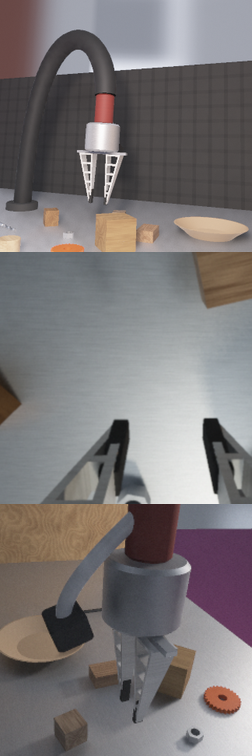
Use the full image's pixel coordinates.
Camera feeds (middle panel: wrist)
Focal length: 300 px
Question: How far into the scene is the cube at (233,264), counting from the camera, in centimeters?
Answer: 12.1 cm

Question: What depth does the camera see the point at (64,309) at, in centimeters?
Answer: 17.1 cm

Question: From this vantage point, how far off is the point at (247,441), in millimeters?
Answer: 186 mm

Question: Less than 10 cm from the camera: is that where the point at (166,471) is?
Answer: no

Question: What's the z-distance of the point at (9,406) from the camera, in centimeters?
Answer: 19.0 cm

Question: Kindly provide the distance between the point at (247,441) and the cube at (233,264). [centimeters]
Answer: 11.4 cm

